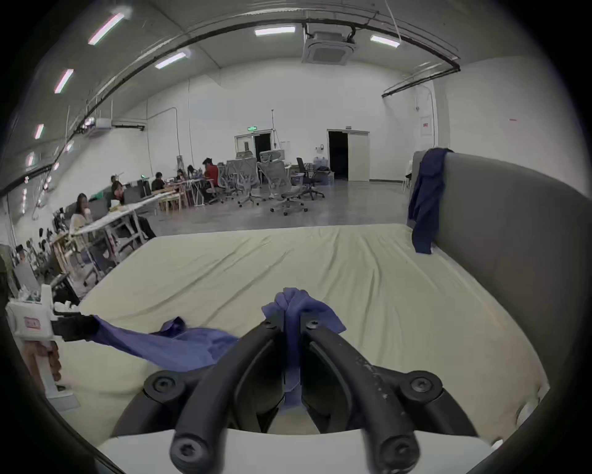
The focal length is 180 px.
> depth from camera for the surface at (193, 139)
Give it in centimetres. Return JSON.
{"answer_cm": 573}
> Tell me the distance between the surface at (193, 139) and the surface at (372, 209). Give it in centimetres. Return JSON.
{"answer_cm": 721}
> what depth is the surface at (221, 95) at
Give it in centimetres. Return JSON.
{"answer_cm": 502}
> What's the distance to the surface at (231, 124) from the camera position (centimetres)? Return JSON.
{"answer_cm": 562}
